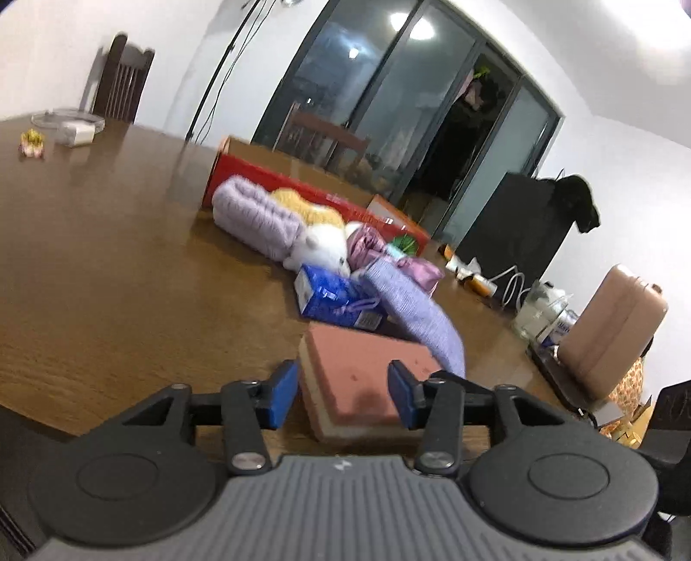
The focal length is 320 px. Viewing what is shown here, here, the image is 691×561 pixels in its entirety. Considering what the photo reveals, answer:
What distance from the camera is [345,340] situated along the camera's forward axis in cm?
18.4

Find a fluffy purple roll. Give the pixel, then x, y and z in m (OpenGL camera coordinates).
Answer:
(255, 216), at (-0.083, 0.068, -0.290)

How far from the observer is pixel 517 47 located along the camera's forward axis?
1835mm

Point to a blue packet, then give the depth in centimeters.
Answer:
(333,298), 25.5 centimeters

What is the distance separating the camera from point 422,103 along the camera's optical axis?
6.925ft

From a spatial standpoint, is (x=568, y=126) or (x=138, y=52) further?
(x=568, y=126)

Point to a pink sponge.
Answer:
(363, 380)

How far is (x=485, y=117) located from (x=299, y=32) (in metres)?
1.654

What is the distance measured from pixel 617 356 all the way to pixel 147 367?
0.636 metres

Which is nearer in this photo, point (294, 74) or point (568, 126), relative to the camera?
point (294, 74)

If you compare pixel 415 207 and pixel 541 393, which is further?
pixel 415 207

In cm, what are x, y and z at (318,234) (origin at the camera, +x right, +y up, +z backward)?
(-2.5, 5.2, -31.1)

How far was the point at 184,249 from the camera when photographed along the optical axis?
25.8cm

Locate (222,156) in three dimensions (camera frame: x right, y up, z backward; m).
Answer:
(-0.141, 0.153, -0.334)

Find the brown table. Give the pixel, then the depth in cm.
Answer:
(108, 268), 18.4 cm

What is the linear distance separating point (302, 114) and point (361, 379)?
1.403 metres

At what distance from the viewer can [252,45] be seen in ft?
4.998

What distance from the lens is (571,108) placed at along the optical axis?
2.223m

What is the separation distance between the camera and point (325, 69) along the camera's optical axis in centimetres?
183.8

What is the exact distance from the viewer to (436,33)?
1796 millimetres

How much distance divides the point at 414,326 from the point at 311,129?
4.354ft
